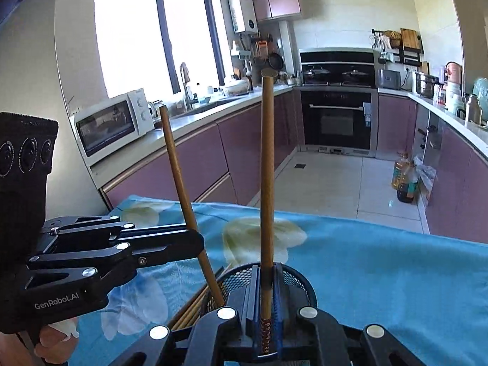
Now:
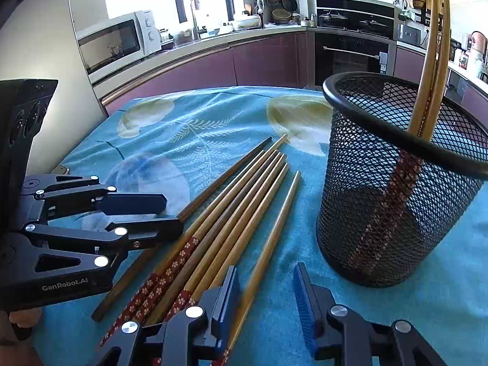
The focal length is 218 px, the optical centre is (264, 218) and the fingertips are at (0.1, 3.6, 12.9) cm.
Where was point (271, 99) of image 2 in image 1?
[226, 223]
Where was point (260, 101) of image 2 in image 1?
[219, 224]
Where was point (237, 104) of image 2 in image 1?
[202, 227]
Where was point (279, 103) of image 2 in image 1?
[231, 229]
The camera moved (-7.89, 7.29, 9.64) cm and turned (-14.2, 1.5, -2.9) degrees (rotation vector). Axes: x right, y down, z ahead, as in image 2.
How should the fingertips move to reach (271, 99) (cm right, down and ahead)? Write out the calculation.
In image 1: (226, 223)
Lens distortion: too large to triangulate
Depth by eye ≈ 25.6 cm
Right of the camera ≈ 0.9 cm
Down from the camera ≈ -15.7 cm
From the fingertips = (right, down, depth) - fingertips = (0.9, -15.7, 25.6) - (0.1, 3.6, 12.9) = (0.8, -19.3, 12.7) cm
Between the fingers? no
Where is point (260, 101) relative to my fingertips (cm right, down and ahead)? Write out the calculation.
In image 1: (219, 224)
Lens distortion: too large to triangulate
Depth by eye ≈ 25.9 cm
Right of the camera ≈ -0.6 cm
Down from the camera ≈ -15.6 cm
From the fingertips = (right, down, depth) - fingertips = (-0.6, -15.6, 25.9) - (0.1, 3.6, 12.9) = (-0.7, -19.2, 13.0) cm
Between the fingers? no
